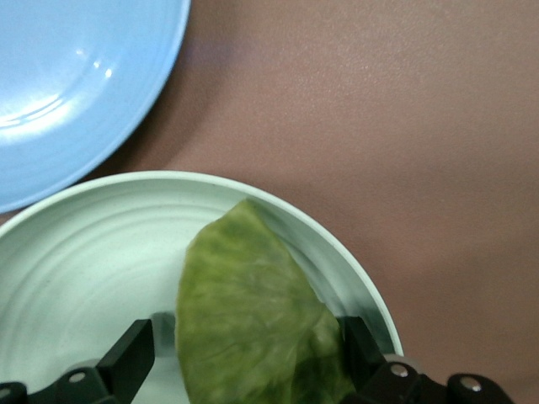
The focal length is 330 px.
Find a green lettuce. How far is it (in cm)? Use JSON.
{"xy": [253, 320], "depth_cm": 12.8}
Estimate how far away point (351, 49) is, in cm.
14.8
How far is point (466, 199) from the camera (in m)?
0.154
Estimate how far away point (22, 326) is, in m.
0.142
